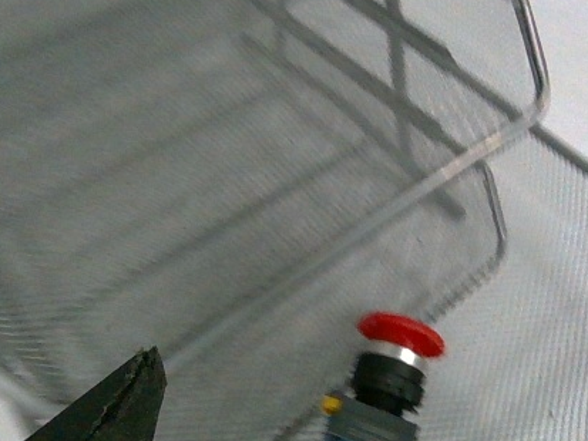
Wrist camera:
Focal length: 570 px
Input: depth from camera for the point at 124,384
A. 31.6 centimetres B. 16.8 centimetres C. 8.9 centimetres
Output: C
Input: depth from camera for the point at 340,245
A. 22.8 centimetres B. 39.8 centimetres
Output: A
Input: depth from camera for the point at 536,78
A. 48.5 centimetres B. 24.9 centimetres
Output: B
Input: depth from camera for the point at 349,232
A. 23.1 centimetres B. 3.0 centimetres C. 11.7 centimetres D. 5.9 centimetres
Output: A
